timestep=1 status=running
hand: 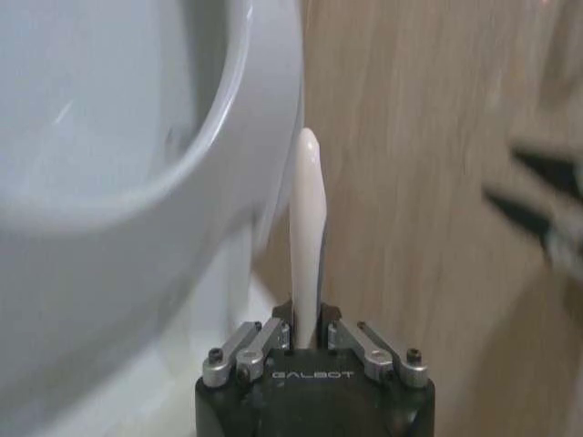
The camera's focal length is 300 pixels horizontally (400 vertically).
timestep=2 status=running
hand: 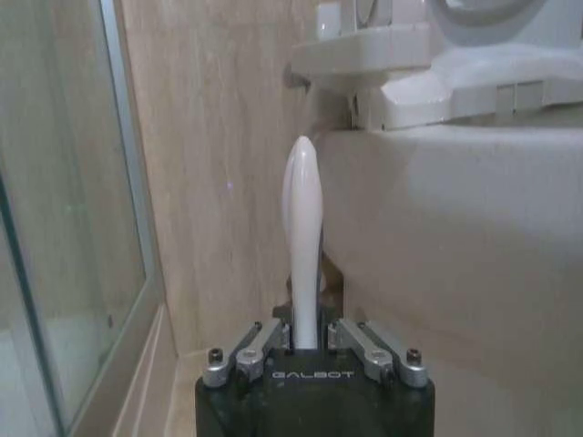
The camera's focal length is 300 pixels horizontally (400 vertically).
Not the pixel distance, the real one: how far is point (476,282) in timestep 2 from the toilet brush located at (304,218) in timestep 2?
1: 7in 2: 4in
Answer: 1: 7in
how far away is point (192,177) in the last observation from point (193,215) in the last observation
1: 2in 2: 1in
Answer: 1: 2in
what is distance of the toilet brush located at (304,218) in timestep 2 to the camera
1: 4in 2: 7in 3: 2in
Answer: 2: 7in
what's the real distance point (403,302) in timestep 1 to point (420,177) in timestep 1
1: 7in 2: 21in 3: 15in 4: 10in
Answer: 1: 7in
